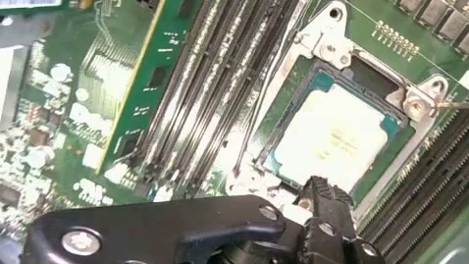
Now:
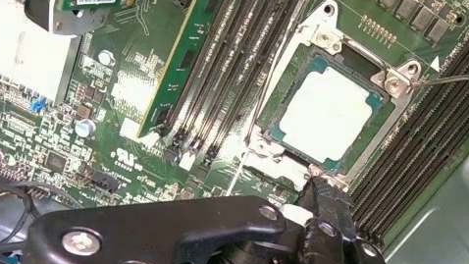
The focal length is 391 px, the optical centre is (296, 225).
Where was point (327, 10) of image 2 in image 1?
[333, 14]
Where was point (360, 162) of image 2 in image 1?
[371, 196]
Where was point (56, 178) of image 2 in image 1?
[10, 213]
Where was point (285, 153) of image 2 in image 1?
[281, 186]
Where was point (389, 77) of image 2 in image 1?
[408, 96]
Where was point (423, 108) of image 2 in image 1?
[449, 134]
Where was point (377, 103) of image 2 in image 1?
[393, 128]
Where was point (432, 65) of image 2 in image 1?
[461, 81]
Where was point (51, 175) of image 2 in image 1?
[4, 209]
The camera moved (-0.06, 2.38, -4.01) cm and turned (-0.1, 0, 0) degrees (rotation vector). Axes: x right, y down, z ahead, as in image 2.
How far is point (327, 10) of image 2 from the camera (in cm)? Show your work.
Match in image 1: (333, 14)
Lens distortion: small
With the camera's turn undone = (333, 14) rotated by (0.1, 0, 0) degrees = (333, 13)
Shift in x = 333 - 327 = 6 px, too small to triangulate
Estimated depth ~ 20.2 cm
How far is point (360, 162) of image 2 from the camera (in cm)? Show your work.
Match in image 1: (371, 196)
Lens distortion: small
With the camera's turn undone = (371, 196) rotated by (0.1, 0, 0) degrees = (371, 195)
Shift in y = 195 - 162 = 33 px
Pixels from centre = 195 - 225 = -30 px
Depth = (focal length * move down - pixels from centre * move ahead) / shift = (391 * 2.38 - (-30) * (-4.01)) / 33 = (930.58 - 120.3) / 33 = 810.28 / 33 = 24.6 cm
